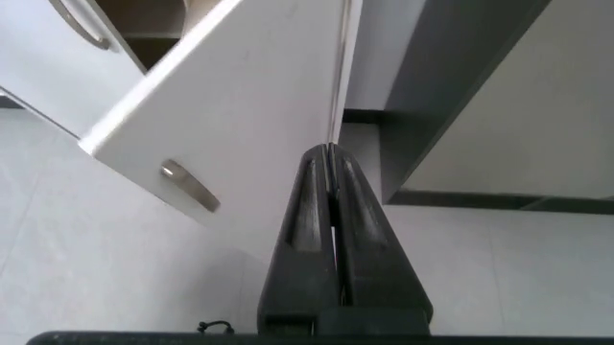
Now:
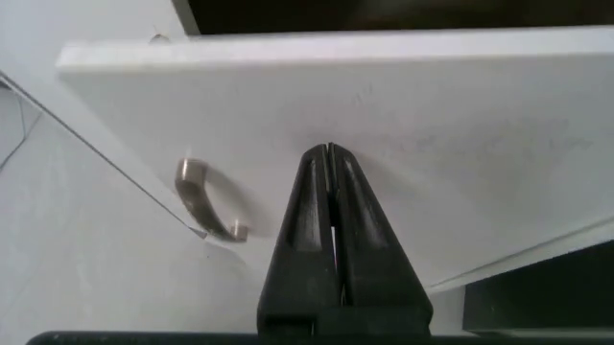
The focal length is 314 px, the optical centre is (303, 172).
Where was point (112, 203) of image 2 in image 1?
[63, 179]
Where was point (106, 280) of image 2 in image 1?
[76, 242]
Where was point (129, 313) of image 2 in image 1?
[104, 263]
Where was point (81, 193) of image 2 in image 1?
[28, 177]
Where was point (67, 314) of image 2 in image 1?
[47, 279]
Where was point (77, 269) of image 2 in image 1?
[45, 241]
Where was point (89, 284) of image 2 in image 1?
[60, 249]
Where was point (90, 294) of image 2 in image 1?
[64, 257]
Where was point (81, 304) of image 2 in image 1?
[57, 267]
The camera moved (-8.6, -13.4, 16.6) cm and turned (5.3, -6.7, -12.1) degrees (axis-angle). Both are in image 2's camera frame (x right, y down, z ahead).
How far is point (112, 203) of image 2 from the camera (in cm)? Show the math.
Match in image 1: (63, 179)
Lens distortion: small
With the camera's turn undone = (63, 179) rotated by (-5.3, 6.7, 12.1) degrees = (117, 163)
Disparity in y = 163 - 203 = -40 px
Pixels from centre = 163 - 172 = -9 px
Depth = (focal length × move down - pixels from centre × move ahead) / disparity = (314 × (-13.4) - (-9) × 16.6) / (-40) = (-4207.6 - (-149.4)) / (-40) = -4058.2 / (-40) = 101.5 cm
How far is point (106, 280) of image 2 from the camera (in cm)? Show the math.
Match in image 1: (76, 242)
Lens distortion: small
With the camera's turn undone = (76, 242) rotated by (-5.3, 6.7, 12.1) degrees = (113, 223)
Disparity in y = 223 - 280 = -57 px
Pixels from centre = 223 - 172 = 51 px
Depth = (focal length × move down - pixels from centre × move ahead) / disparity = (314 × (-13.4) - 51 × 16.6) / (-57) = (-4207.6 - 846.6) / (-57) = -5054.2 / (-57) = 88.7 cm
